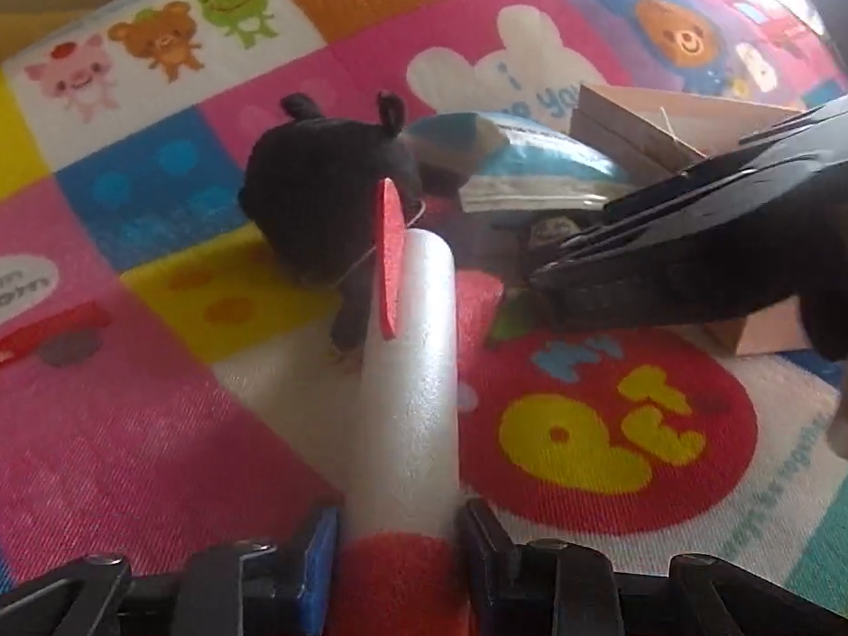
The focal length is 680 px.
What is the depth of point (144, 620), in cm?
8.3
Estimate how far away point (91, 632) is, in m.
0.072
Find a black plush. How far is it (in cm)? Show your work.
Location: (314, 173)
Endpoints: (263, 232), (404, 108)
Size in the image = √((404 - 263)² + (232 - 108)²) = 188 px
Physical size ≈ 8.3 cm
Distance from the camera = focal length × physical size / size in the image = 680 × 8.3 / 188 = 30.0 cm
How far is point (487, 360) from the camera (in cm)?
25.7
